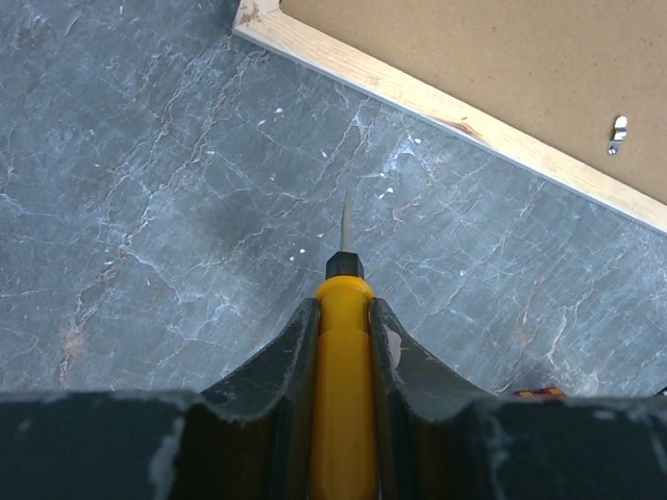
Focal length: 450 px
Tell me the distance from the camera to point (134,463). [cm] No need to be exact. Answer: 3 cm
Where along the depth axis is point (575,71), counting from the camera in cm? No need to be exact. Answer: 24 cm
What's the as-the-crow-flies distance from point (640,211) to point (100,246) in cm? No need to be exact. Answer: 32 cm
How far is point (238,354) from where the picture was taken in cm? No need to be exact. Answer: 27 cm
Would you say point (100,246) or point (302,378) is farther from the camera? Answer: point (100,246)
